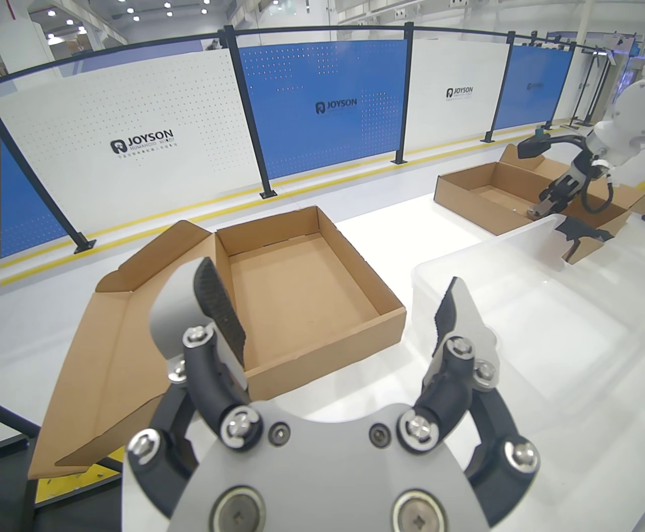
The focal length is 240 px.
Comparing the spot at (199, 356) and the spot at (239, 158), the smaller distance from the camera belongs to the spot at (199, 356).
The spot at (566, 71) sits 2.58 meters from the camera.
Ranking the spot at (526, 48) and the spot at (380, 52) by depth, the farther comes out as the spot at (526, 48).
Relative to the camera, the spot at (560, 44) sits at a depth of 2.34 meters.
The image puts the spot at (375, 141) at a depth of 2.23 meters.
